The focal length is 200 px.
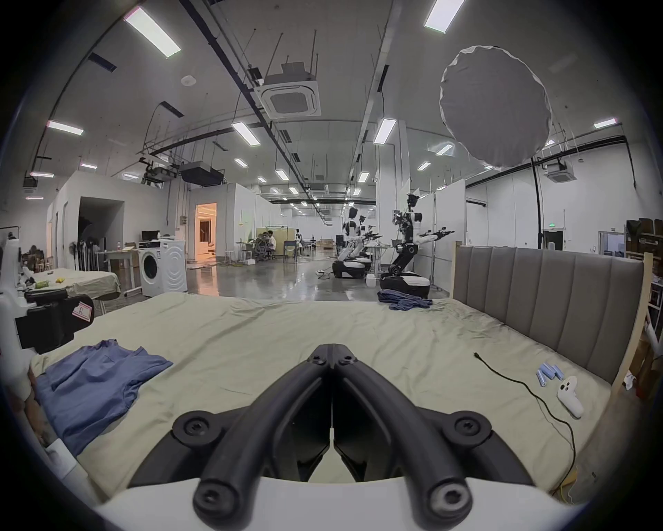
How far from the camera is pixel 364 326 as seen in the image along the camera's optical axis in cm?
76.4

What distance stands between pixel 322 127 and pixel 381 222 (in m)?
4.008

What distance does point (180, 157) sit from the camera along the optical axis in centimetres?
518.1

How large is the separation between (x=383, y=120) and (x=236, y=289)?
4.563 m

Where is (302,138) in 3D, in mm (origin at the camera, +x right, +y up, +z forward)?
(-1108, 4918, 6495)

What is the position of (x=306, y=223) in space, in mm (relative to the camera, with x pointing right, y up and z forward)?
(-1006, 1674, 7644)

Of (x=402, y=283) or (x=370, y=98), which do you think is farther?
(x=370, y=98)

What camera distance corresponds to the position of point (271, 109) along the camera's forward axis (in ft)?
9.048

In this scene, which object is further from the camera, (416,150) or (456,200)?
(416,150)

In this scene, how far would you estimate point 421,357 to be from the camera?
0.514m

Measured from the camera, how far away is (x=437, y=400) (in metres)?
0.326

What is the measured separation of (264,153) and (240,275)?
189.91 inches

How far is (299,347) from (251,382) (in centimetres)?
21.1

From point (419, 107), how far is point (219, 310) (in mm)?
6770

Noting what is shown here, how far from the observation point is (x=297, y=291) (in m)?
3.314

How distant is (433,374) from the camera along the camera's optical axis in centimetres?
42.3

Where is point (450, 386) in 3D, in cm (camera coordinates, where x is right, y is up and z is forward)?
(29.0, -29.3, 36.3)

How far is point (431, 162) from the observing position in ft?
22.763

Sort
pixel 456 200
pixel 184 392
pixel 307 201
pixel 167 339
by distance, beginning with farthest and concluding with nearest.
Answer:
pixel 307 201 → pixel 456 200 → pixel 167 339 → pixel 184 392

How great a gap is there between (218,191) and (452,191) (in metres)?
7.544

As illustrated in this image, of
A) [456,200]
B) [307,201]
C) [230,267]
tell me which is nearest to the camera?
[456,200]

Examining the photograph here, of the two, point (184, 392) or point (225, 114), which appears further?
point (225, 114)

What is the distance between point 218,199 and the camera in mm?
6468
